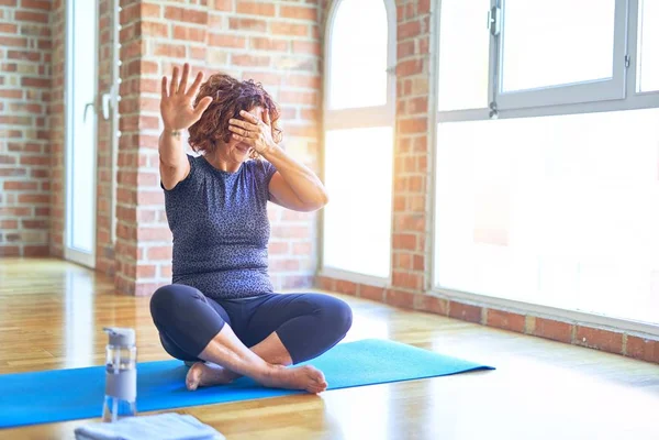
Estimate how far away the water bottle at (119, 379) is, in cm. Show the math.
Endpoints: (116, 327), (115, 420)
Actual size ≈ 20.4 cm
Size in the image = √((116 − 115)² + (420 − 327)²) = 93 px
Focal length ≈ 910 px
Distance = focal length × actual size ÷ size in the image = 910 × 20.4 ÷ 93 = 199.6 cm
